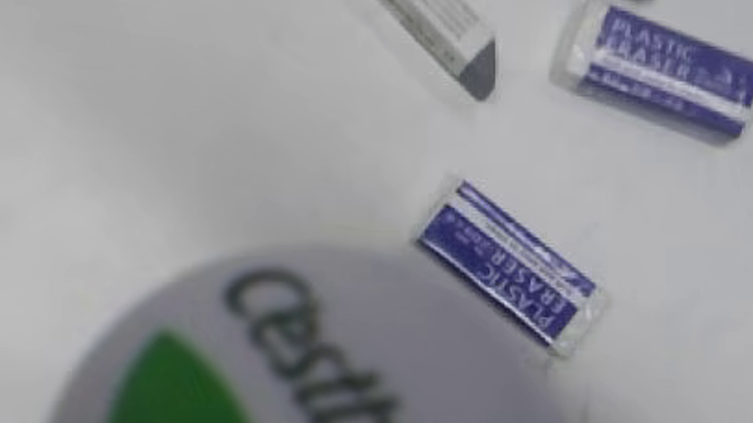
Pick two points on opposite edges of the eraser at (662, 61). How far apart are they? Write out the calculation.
Actual size ≈ 2.1 cm
Edge pixels: (645, 112), (673, 30)
Size in pixels = √((673 - 645)² + (112 - 30)²) = 87 px
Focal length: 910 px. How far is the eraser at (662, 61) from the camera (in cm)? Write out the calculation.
Depth = focal length · actual size / size in pixels = 910 · 2.1 / 87 = 22.0 cm
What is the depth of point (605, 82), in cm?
23.7
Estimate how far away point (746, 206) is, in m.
0.247
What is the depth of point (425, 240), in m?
0.239
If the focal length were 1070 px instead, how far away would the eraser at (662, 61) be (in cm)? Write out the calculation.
Depth = focal length · actual size / size in pixels = 1070 · 2.1 / 87 = 25.8 cm
